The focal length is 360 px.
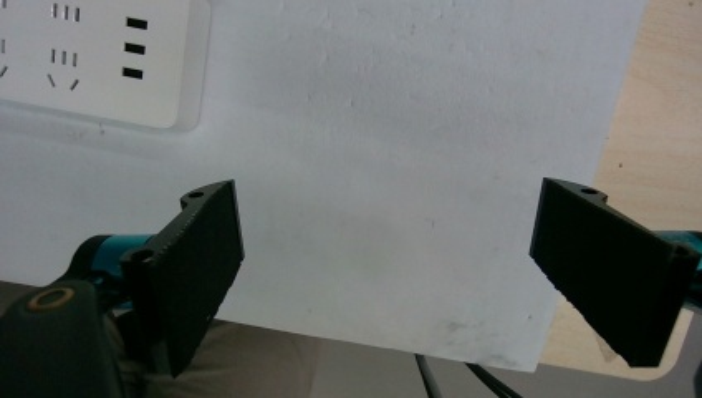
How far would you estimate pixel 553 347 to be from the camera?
0.277 m

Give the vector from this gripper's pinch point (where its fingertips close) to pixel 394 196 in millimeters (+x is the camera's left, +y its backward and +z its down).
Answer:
(-21, -134, -8)

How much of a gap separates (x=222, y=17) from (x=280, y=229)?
14.5cm

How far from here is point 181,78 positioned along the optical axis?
210 millimetres

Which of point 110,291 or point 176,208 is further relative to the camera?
point 176,208

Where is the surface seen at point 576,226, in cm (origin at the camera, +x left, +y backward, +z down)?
(-5.6, -8.9, 0.7)

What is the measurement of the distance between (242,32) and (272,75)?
0.033 m

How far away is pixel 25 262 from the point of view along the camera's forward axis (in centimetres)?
25.9

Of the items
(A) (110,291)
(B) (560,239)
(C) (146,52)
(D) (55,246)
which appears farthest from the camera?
(D) (55,246)

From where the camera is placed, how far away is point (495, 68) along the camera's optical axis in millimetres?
233

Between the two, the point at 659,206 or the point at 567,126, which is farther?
the point at 659,206

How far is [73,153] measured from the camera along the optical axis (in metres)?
0.247

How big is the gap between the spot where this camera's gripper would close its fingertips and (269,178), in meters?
0.151

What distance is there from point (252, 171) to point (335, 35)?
0.105m

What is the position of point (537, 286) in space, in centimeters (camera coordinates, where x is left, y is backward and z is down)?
(-13.2, -25.4, 6.2)

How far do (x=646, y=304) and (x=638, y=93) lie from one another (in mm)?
244

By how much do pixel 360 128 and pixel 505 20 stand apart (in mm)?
115

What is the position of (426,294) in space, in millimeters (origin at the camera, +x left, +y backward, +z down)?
(-54, -256, 68)

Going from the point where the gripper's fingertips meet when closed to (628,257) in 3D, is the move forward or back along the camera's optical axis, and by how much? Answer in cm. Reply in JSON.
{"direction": "back", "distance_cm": 3.8}

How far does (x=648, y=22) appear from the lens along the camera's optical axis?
0.240 meters

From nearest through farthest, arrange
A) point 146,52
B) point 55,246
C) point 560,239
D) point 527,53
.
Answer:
point 560,239, point 146,52, point 527,53, point 55,246

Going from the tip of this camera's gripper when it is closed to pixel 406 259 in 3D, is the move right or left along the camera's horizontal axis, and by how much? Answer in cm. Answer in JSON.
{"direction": "right", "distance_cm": 3.0}

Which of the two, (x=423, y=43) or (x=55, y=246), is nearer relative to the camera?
(x=423, y=43)

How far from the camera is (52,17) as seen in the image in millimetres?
206

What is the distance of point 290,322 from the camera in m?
0.262

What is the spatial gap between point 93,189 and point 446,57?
0.845ft

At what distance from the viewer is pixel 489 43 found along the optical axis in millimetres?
231
